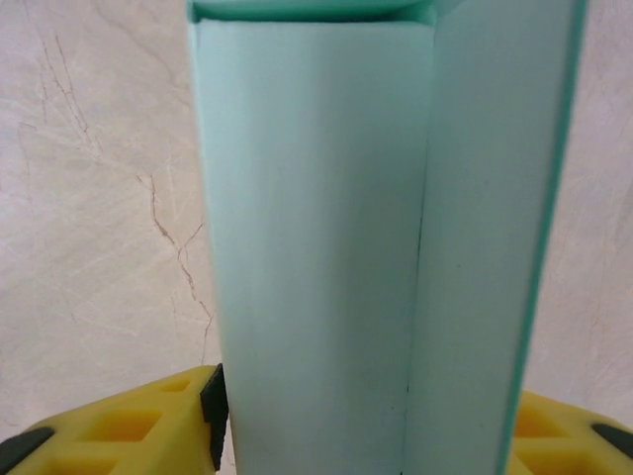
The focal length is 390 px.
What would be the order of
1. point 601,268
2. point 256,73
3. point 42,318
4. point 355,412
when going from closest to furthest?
1. point 256,73
2. point 355,412
3. point 42,318
4. point 601,268

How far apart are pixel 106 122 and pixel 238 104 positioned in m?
0.105

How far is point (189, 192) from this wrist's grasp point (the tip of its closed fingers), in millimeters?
98

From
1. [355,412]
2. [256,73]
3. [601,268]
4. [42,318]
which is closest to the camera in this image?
[256,73]

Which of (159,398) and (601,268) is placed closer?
(159,398)

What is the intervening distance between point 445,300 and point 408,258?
1.0cm

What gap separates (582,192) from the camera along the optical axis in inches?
9.22

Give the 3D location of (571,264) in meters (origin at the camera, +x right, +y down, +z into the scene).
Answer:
(0.170, 0.017, 0.252)

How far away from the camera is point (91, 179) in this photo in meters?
0.144

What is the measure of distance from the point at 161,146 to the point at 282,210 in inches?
4.08

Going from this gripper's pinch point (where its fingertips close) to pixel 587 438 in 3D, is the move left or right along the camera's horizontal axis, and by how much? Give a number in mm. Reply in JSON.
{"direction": "right", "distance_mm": 40}

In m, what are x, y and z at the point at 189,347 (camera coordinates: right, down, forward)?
(-0.056, 0.050, 0.178)

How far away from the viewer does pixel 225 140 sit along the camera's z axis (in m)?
0.061

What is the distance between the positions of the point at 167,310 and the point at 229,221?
120mm

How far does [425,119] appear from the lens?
0.061 meters

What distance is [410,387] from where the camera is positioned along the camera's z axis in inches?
3.05

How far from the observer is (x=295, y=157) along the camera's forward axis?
2.44 inches

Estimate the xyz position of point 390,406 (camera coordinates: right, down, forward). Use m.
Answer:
(0.016, 0.034, 0.080)

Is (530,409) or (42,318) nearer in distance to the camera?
(530,409)

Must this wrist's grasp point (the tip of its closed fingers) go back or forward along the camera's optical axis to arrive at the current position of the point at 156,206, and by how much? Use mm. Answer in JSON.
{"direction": "forward", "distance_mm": 62}

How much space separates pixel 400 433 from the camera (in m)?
0.083

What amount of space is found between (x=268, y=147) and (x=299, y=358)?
4.0cm

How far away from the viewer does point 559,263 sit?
0.812ft

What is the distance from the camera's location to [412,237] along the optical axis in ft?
0.221

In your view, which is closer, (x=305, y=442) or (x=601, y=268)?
(x=305, y=442)

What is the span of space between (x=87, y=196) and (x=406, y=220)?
12.9 cm

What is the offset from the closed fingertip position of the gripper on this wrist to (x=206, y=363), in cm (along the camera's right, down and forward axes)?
(-5.2, 2.4, 9.1)
